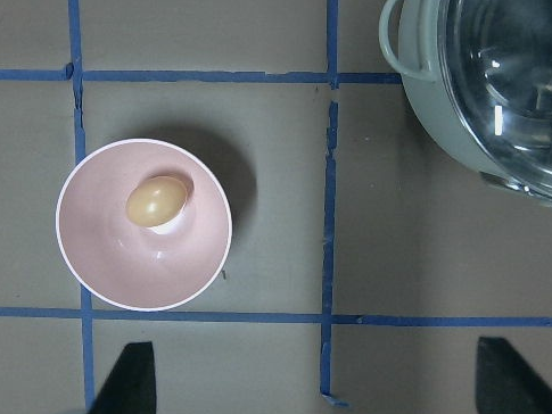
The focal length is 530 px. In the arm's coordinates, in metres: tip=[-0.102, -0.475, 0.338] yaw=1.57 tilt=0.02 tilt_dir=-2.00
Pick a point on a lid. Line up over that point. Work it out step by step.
Lid: pixel (536, 3)
Where the gripper would land: (292, 186)
Offset right in the image ≈ 0.202 m
Offset up in the image ≈ 0.154 m
Image right, in the arm's axes = (cos(yaw), sin(yaw)) = (cos(1.57), sin(1.57)) = (0.001, 1.000)
Image up, in the arm's axes = (-sin(yaw), cos(yaw)) = (-1.000, 0.001)
Move = offset right × image right + offset up × image up = 0.202 × (0.001, 1.000) + 0.154 × (-1.000, 0.001) = (-0.154, 0.202) m
Goal = tip + move = (-0.102, -0.475) + (-0.154, 0.202) = (-0.256, -0.273) m
Distance to move = √((-0.154)² + 0.202²) = 0.254 m
Lined up already (within 0.02 m)? 0.254 ≥ 0.02, so no
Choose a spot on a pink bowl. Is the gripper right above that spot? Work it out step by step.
Pink bowl: pixel (139, 270)
Where the gripper would land: (292, 186)
Offset right in the image ≈ -0.145 m
Offset up in the image ≈ -0.072 m
Image right, in the arm's axes = (cos(yaw), sin(yaw)) = (cos(1.57), sin(1.57)) = (0.001, 1.000)
Image up, in the arm's axes = (-sin(yaw), cos(yaw)) = (-1.000, 0.001)
Move = offset right × image right + offset up × image up = -0.145 × (0.001, 1.000) + (-0.072) × (-1.000, 0.001) = (0.072, -0.145) m
Goal = tip + move = (-0.102, -0.475) + (0.072, -0.145) = (-0.030, -0.620) m
Distance to move = √(0.072² + (-0.145)²) = 0.162 m
Lined up (within 0.02 m)? 0.162 ≥ 0.02, so no
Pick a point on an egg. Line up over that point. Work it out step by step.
Egg: pixel (157, 201)
Where the gripper would land: (292, 186)
Offset right in the image ≈ -0.121 m
Offset up in the image ≈ -0.006 m
Image right, in the arm's axes = (cos(yaw), sin(yaw)) = (cos(1.57), sin(1.57)) = (0.001, 1.000)
Image up, in the arm's axes = (-sin(yaw), cos(yaw)) = (-1.000, 0.001)
Move = offset right × image right + offset up × image up = -0.121 × (0.001, 1.000) + (-0.006) × (-1.000, 0.001) = (0.006, -0.121) m
Goal = tip + move = (-0.102, -0.475) + (0.006, -0.121) = (-0.096, -0.596) m
Distance to move = √(0.006² + (-0.121)²) = 0.121 m
Lined up already (within 0.02 m)? 0.121 ≥ 0.02, so no
